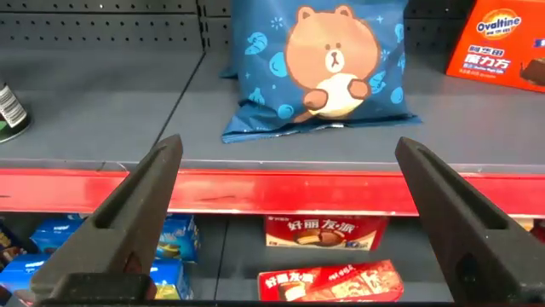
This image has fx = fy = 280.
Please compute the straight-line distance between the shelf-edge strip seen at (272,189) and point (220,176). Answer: ~49 mm
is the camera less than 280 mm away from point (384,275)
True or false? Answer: False
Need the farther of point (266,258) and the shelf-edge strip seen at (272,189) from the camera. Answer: Point (266,258)
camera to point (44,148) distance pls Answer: ~264 mm
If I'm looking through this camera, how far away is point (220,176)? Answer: ~249 mm
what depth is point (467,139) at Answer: ~284 mm
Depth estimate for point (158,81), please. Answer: ~375 mm
